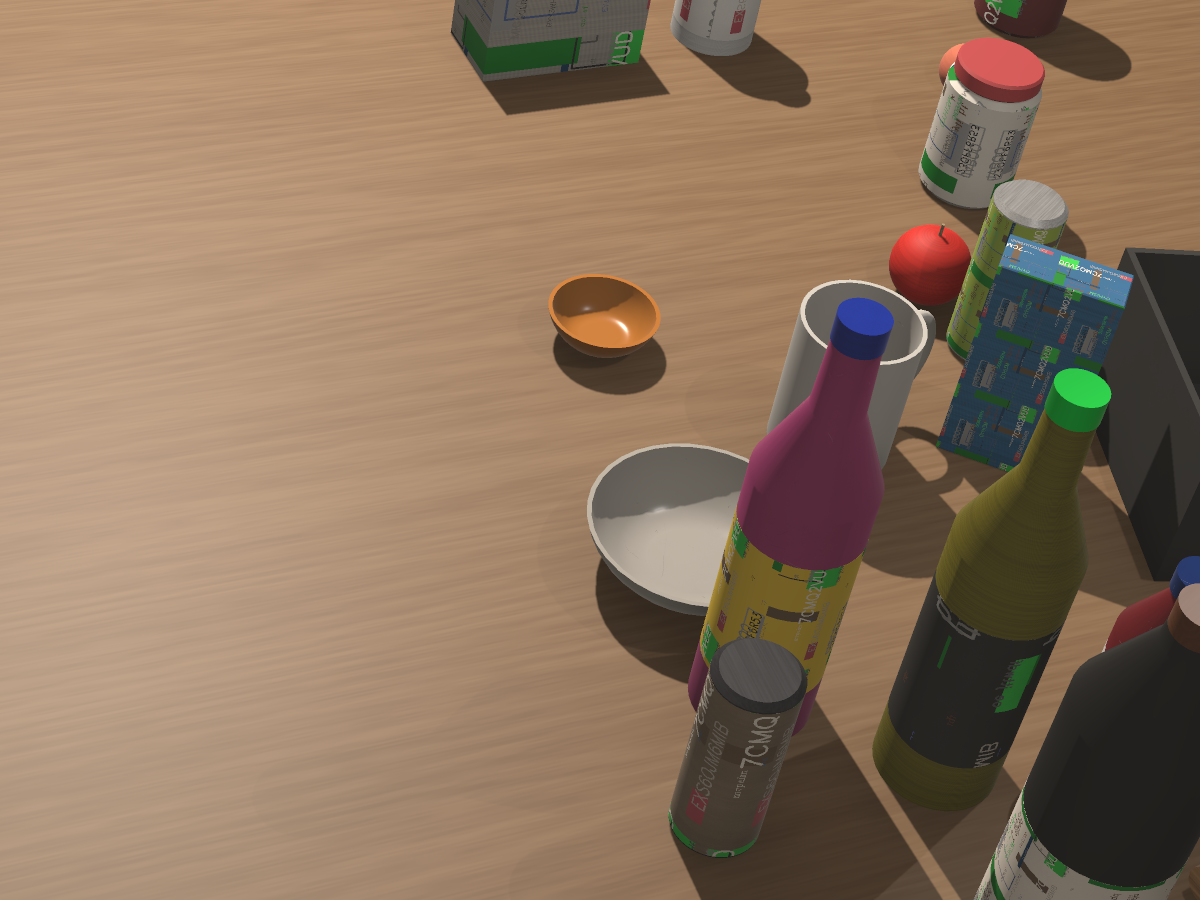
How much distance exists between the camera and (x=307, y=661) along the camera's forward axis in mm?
1394

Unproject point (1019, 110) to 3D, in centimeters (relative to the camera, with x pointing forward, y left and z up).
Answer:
(176.6, -31.3, 25.3)

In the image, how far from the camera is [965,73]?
176.3 cm

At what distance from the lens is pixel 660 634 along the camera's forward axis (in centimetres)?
145.4

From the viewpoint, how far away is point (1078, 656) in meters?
1.498

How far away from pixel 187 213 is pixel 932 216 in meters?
0.564

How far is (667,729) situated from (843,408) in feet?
0.839

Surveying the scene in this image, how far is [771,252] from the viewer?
1.752 metres

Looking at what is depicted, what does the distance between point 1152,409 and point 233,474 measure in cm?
60.3

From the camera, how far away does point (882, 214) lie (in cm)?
180.9

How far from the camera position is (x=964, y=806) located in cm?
138.8

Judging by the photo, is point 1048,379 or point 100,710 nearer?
point 100,710

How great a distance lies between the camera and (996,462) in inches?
63.48

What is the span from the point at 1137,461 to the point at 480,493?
1.455ft

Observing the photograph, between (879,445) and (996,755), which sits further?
(879,445)

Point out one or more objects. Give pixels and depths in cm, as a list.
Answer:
- box (1029, 346): 154.4 cm
- bottle (993, 613): 127.6 cm

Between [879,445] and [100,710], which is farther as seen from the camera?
[879,445]

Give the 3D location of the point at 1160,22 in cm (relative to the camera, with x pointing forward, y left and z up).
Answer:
(208.2, -49.2, 37.6)
